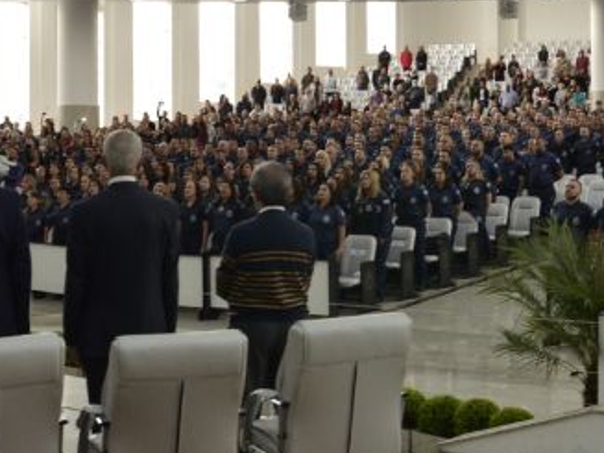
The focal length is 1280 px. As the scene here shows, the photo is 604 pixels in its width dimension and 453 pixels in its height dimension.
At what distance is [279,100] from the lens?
26.1 metres

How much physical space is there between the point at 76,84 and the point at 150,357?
24282mm

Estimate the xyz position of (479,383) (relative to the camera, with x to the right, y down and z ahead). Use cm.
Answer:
(133, 117, 972)

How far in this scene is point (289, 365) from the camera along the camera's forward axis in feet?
17.6

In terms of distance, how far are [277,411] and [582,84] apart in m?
22.1

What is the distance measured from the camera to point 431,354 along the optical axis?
11049mm

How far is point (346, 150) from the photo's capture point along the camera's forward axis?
18.2 metres

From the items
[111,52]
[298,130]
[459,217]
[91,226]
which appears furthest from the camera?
[111,52]

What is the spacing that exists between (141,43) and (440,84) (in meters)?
9.68

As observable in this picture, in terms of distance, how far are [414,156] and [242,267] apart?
9329 mm

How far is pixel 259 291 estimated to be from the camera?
5.83 metres

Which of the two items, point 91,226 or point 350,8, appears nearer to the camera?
point 91,226

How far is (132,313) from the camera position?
5.50m

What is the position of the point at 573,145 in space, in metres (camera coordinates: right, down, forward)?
(3.72, -1.12, 17.56)

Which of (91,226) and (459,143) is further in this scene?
(459,143)

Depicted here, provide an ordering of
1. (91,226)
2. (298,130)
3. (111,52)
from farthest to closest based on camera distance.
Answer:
(111,52) → (298,130) → (91,226)

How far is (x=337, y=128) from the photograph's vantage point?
65.8ft

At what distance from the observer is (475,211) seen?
603 inches

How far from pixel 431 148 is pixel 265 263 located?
12.3 m

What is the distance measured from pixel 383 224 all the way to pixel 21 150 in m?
9.97

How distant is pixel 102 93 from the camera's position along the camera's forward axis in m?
35.5

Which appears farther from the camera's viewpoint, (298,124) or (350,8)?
(350,8)

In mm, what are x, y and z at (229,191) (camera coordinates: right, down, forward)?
(-777, -383, 13822)
